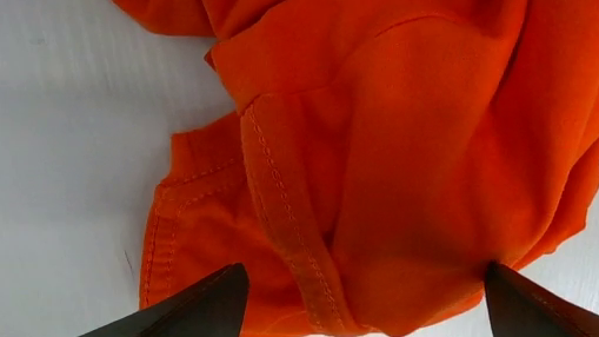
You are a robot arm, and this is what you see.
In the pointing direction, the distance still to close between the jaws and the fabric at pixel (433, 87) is 18 mm.
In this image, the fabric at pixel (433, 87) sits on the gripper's right.
